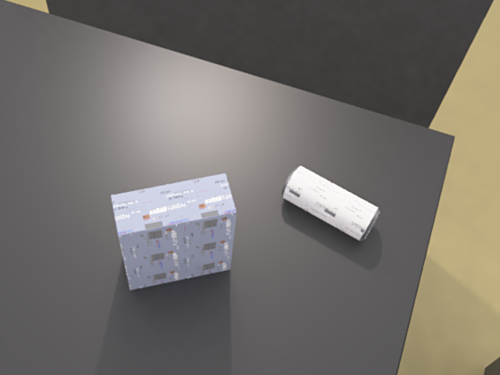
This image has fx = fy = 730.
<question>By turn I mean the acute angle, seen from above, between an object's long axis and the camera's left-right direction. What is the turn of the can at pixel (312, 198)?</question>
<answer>31 deg</answer>
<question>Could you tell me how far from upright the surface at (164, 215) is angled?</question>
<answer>90 deg</answer>
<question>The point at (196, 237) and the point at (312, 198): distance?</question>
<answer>209 mm</answer>
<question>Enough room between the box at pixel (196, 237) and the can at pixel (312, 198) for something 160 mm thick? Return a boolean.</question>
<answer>false</answer>
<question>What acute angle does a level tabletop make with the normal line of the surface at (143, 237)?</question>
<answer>0 deg</answer>
